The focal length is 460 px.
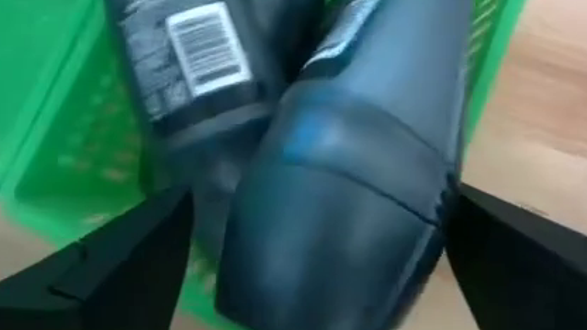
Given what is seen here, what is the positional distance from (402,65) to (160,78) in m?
0.063

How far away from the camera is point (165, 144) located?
0.388 ft

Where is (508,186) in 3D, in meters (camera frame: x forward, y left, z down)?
(0.176, -0.081, 0.008)

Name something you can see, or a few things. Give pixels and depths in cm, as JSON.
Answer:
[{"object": "grey bottle", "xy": [361, 145], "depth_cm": 8.1}]

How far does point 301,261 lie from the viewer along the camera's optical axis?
8.2cm

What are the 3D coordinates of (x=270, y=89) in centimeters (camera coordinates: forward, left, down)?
(12.0, 0.6, -2.0)

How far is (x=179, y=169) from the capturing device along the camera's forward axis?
4.68 inches

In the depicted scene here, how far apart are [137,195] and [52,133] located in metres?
0.047

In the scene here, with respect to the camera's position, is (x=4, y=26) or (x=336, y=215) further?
(x=4, y=26)

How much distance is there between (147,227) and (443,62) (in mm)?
63

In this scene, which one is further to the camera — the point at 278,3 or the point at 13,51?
the point at 13,51

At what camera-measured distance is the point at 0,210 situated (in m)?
0.186

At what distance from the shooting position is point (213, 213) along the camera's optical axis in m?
0.119

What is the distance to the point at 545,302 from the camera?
74 millimetres

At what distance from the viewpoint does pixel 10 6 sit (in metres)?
0.195

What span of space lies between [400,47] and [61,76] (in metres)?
0.099

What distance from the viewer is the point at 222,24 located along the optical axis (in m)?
0.117

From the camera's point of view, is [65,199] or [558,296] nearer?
[558,296]
